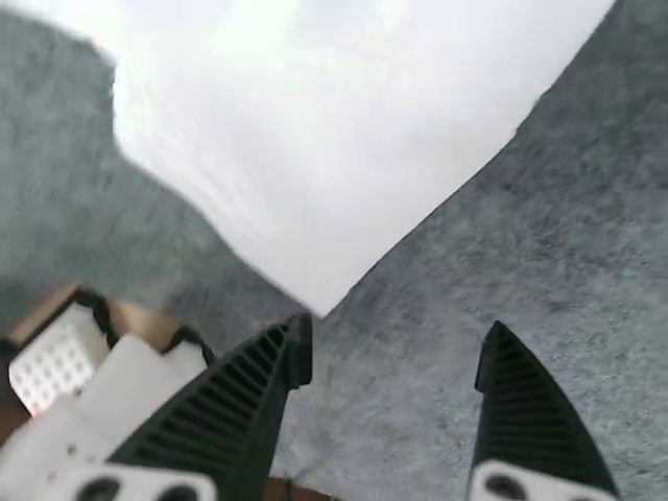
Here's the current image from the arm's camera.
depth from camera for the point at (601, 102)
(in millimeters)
165 millimeters.

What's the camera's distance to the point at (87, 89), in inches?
7.1 inches.

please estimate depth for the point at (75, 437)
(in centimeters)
16.8 centimeters.

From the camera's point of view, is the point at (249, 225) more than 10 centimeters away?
Yes.

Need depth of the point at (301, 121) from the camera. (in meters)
0.178 meters.

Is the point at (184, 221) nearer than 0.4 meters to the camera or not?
Yes.

